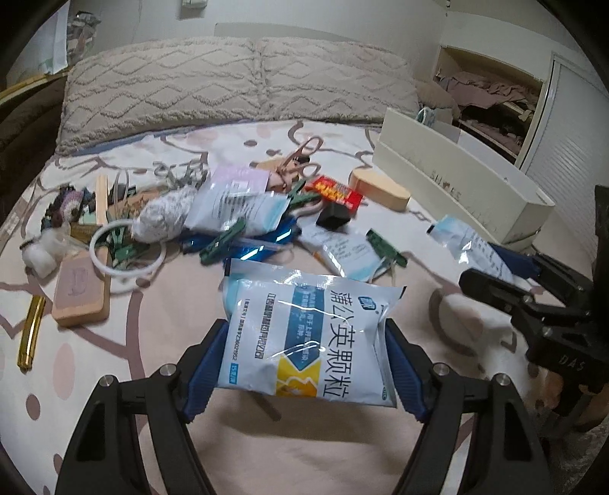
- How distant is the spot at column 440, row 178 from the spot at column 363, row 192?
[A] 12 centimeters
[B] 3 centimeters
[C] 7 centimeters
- A
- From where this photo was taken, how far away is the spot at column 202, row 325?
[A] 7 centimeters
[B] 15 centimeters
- B
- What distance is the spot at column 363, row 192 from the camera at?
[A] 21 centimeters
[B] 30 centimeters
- B
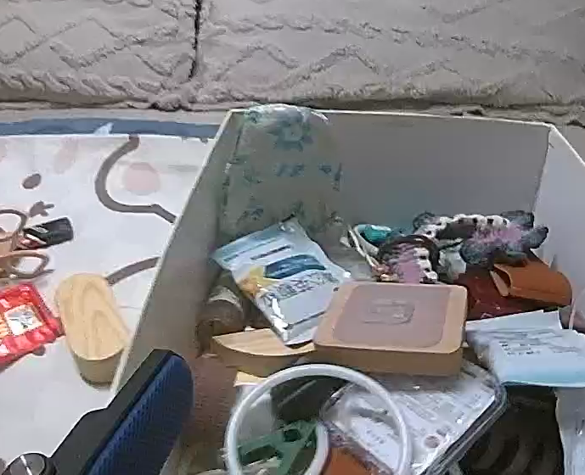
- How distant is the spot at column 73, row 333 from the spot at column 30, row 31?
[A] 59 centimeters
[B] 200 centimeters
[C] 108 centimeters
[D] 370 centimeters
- A
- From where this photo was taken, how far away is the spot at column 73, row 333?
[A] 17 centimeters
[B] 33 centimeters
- B
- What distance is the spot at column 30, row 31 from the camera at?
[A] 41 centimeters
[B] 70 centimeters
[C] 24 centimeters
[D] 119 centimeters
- B
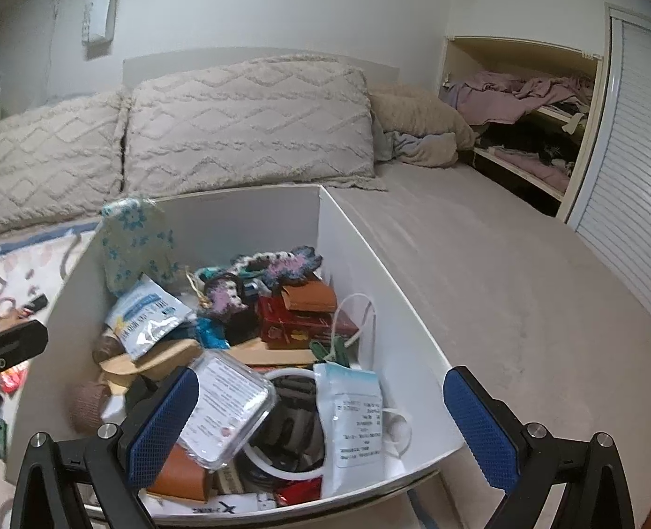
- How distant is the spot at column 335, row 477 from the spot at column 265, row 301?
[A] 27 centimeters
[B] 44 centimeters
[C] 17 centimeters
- C
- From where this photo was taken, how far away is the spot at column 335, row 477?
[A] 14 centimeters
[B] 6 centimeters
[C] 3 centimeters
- A
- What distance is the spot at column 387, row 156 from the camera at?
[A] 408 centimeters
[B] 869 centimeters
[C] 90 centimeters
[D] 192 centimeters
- C
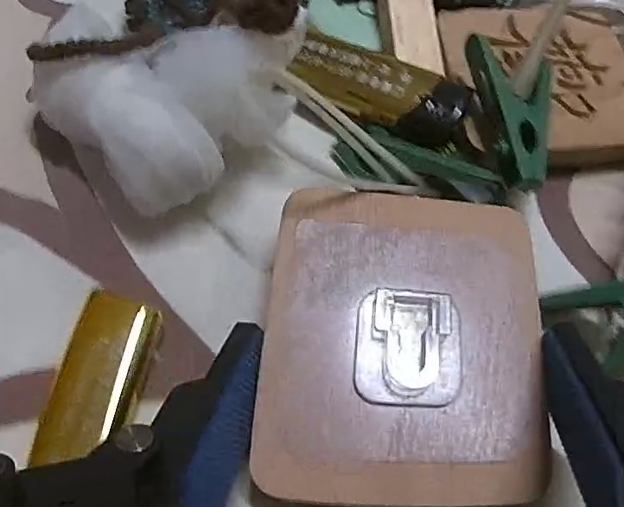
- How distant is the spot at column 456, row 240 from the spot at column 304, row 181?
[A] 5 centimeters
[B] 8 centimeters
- A
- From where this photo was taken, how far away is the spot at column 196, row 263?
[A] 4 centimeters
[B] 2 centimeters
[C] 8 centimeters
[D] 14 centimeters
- D
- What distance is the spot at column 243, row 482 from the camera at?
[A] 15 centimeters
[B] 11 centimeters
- B
